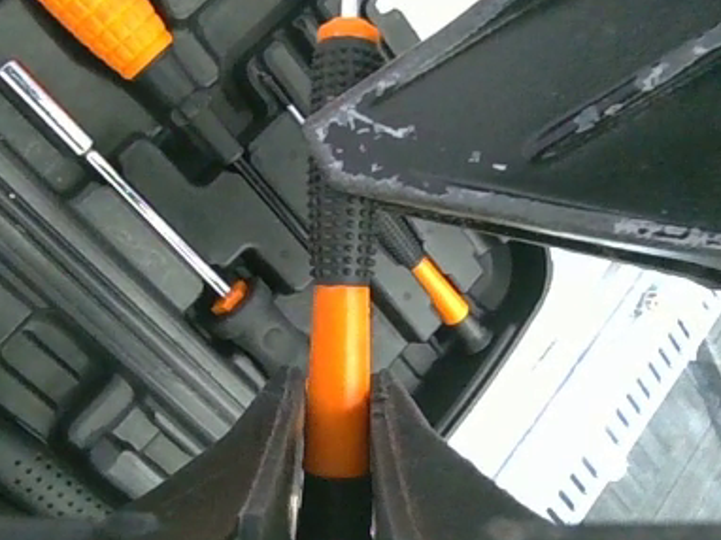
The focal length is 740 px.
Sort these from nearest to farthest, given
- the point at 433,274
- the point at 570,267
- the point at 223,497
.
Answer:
1. the point at 223,497
2. the point at 433,274
3. the point at 570,267

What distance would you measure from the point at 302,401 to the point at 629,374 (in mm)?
323

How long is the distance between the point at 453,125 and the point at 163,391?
0.161 metres

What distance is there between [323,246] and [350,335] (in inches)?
0.62

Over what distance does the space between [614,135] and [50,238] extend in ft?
0.563

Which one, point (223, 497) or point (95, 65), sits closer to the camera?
point (223, 497)

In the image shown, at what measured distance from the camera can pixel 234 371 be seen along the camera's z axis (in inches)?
10.07

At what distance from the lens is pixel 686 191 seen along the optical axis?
0.351 feet

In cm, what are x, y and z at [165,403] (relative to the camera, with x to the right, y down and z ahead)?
(-6.5, 4.4, 24.2)

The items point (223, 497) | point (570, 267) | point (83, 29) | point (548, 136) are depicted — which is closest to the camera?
point (223, 497)

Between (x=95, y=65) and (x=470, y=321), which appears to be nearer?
(x=95, y=65)

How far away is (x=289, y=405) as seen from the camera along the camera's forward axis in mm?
117

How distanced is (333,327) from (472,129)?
0.128ft

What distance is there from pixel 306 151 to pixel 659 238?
178mm

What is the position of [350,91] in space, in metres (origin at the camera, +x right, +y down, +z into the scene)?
(-0.002, -0.029, 0.119)

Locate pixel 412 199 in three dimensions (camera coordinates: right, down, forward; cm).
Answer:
(0.8, -1.1, 11.5)

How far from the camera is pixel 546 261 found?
31.9 cm

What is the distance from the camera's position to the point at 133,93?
0.796 ft

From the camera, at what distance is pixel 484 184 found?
11.2cm

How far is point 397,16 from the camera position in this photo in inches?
10.83

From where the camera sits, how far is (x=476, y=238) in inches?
12.47

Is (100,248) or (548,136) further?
(100,248)

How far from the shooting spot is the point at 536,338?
14.46 inches
